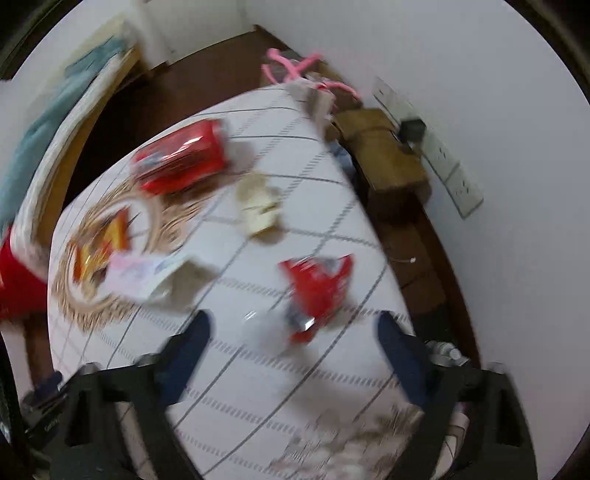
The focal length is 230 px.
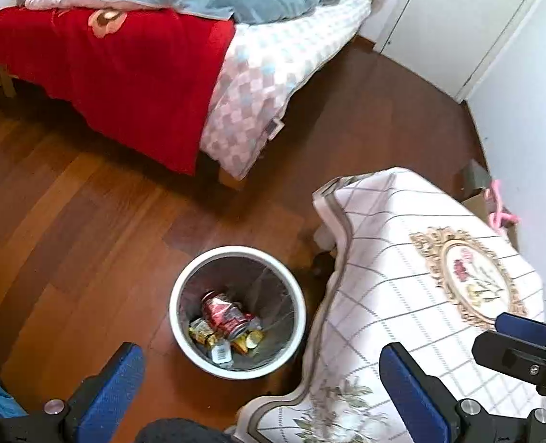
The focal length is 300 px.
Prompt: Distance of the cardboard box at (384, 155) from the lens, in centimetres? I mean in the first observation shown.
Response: 46.7

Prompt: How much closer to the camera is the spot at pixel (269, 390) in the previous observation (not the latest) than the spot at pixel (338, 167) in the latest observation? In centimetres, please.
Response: 100.4

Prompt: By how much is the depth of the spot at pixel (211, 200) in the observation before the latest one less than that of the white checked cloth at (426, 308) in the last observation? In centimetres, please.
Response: 18.3

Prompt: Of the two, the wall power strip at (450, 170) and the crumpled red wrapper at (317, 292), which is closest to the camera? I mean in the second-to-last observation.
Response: crumpled red wrapper

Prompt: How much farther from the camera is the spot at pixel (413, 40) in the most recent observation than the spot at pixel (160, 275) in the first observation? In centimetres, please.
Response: 177.6

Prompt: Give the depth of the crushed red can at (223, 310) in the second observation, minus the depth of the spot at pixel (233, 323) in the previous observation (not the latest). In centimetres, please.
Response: 42.3

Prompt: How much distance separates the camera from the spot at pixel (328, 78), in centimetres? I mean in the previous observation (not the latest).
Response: 66.5

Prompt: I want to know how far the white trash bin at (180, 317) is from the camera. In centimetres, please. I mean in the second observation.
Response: 48.3

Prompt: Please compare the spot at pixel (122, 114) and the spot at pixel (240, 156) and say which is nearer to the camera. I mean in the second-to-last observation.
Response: spot at pixel (240, 156)

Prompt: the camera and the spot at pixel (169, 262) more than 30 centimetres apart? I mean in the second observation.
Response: Yes.

